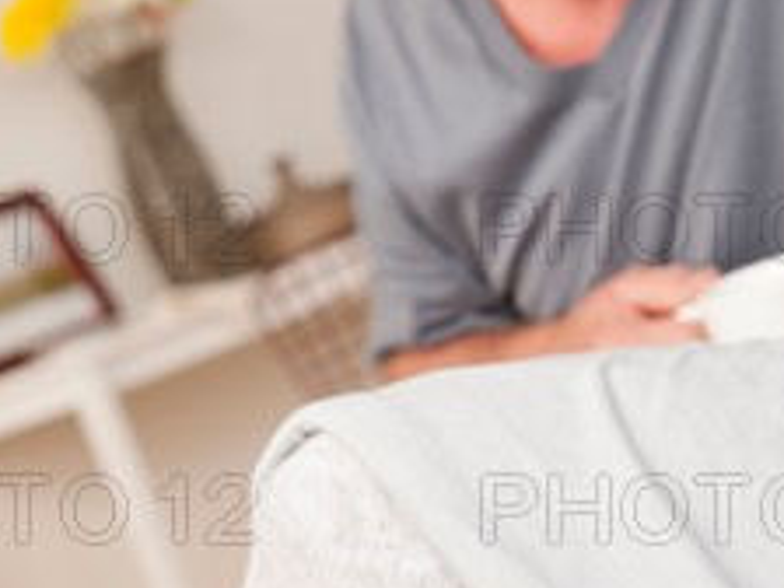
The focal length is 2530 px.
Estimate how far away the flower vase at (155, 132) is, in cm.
327.5
